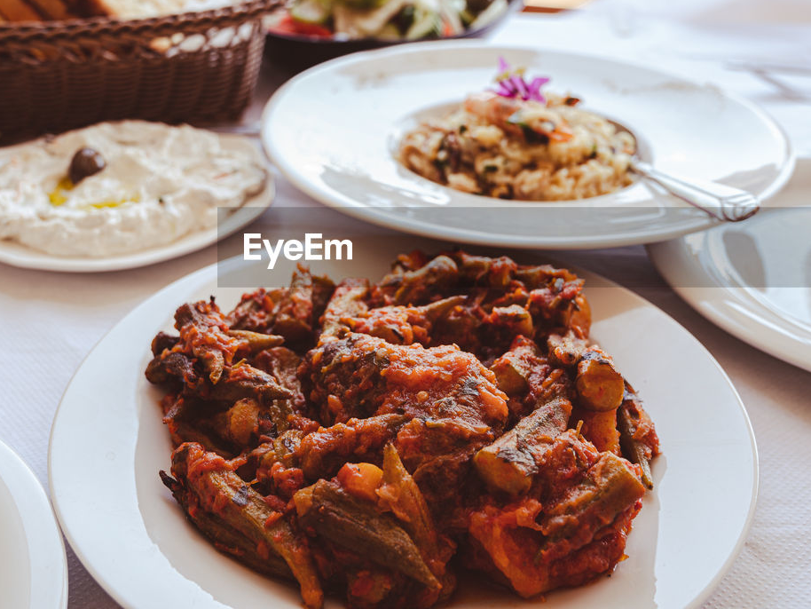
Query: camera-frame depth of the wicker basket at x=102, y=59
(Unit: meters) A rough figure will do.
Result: Approx. 0.59 m.
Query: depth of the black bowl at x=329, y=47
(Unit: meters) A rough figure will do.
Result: Approx. 0.68 m.
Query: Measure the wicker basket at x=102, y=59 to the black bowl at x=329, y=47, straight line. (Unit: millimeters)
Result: Approx. 158 mm.
